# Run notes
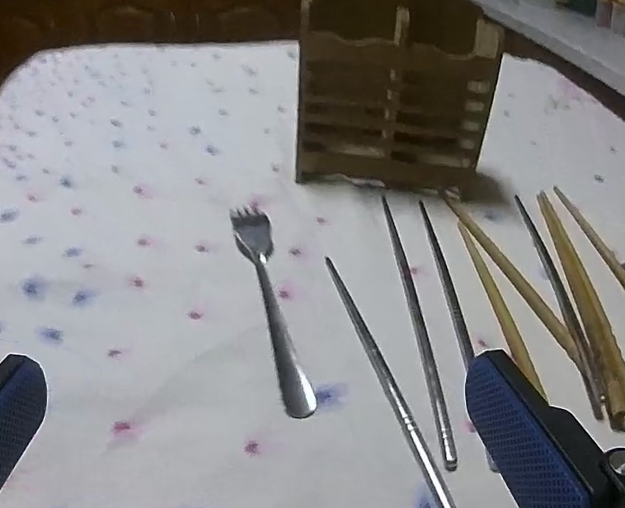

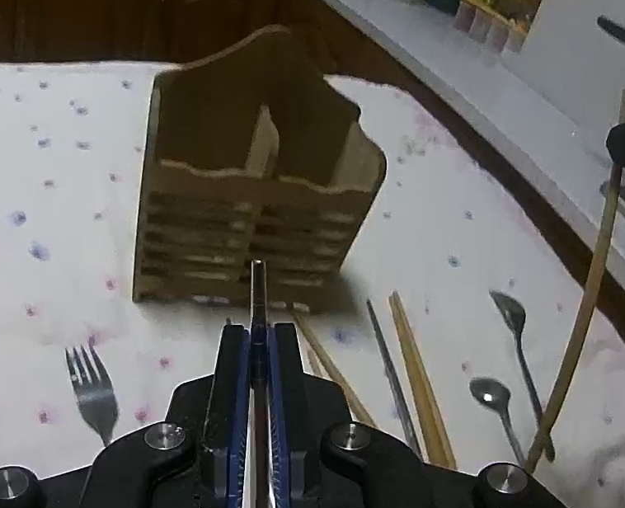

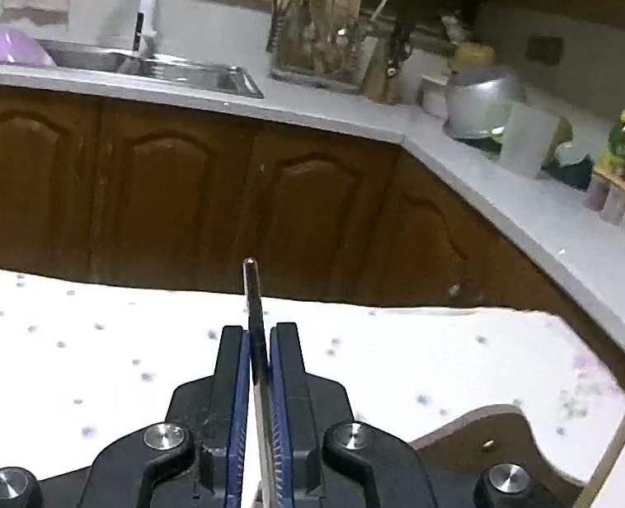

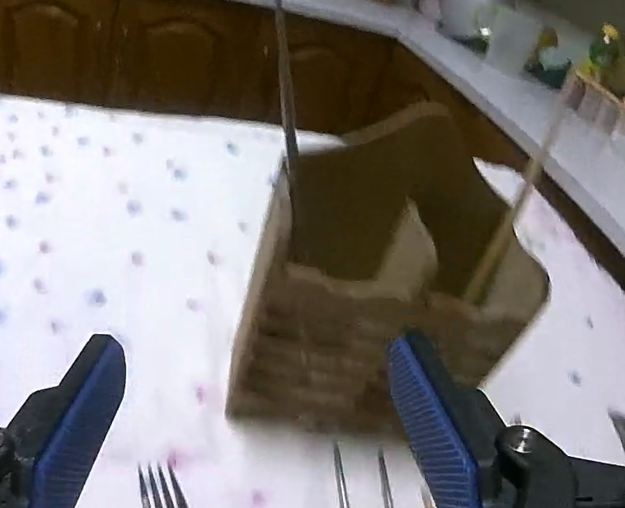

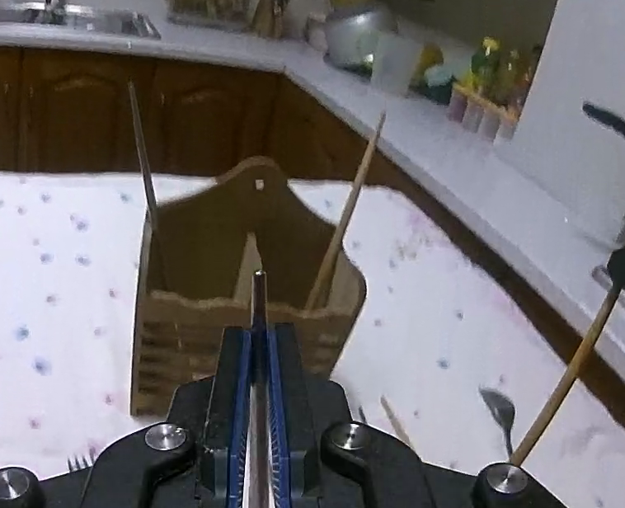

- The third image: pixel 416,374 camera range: 46.2 cm
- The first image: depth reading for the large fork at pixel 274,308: 27.9 cm
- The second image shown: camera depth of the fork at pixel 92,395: 27.6 cm
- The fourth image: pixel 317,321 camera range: 24.3 cm
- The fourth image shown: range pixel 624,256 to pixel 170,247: 55.8 cm
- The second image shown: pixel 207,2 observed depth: 122.4 cm
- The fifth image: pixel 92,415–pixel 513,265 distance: 57.1 cm
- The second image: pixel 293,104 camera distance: 33.4 cm
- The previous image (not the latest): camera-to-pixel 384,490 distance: 27.9 cm
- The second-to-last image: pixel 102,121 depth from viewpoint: 49.6 cm
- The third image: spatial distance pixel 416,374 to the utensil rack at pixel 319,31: 121.5 cm
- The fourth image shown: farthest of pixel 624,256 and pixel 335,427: Pixel 624,256
